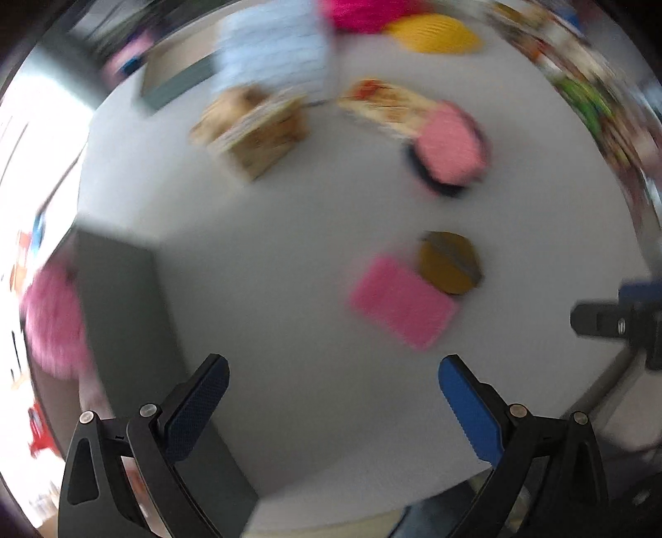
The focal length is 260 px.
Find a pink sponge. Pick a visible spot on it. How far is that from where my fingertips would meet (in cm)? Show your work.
Where the fingertips would meet: at (332, 347), depth ≈ 13.1 cm
Pink sponge: at (389, 294), depth ≈ 17.7 cm
Ahead = object depth - fingertip depth = 17.7 - 13.1 = 4.6 cm
Right of the fingertips ≈ 4.0 cm
Down from the fingertips ≈ -2.6 cm
Straight-line distance = √(ahead² + right² + down²) = √(4.6² + 4.0² + (-2.6)²) = 6.6 cm
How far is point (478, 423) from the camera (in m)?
0.067
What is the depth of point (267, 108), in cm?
15.4
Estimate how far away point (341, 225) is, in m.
0.196
